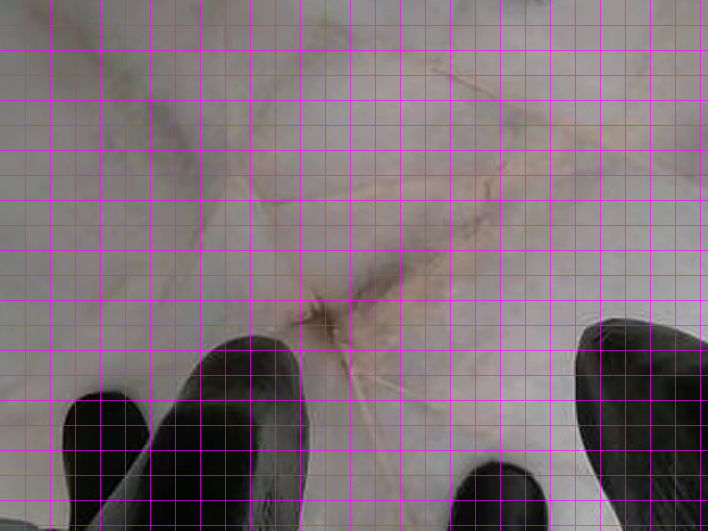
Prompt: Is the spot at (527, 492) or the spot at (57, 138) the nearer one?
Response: the spot at (527, 492)

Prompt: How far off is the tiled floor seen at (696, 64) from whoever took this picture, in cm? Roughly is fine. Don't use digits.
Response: sixty-six centimetres

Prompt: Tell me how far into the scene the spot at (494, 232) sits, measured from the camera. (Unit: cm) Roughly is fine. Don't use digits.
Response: sixty-six centimetres

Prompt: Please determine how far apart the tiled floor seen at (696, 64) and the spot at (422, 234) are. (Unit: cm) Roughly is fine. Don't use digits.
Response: twenty-five centimetres

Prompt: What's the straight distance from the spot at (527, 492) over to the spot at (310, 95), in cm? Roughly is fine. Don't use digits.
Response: thirty-five centimetres

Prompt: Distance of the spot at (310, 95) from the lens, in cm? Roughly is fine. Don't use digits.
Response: seventy centimetres

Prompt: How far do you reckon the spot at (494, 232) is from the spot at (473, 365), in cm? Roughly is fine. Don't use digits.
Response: ten centimetres

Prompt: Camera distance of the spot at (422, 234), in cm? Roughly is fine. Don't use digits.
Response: sixty-seven centimetres

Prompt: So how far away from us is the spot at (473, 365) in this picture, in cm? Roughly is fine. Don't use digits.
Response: sixty-five centimetres

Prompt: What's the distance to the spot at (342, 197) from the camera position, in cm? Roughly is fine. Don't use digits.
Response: sixty-eight centimetres

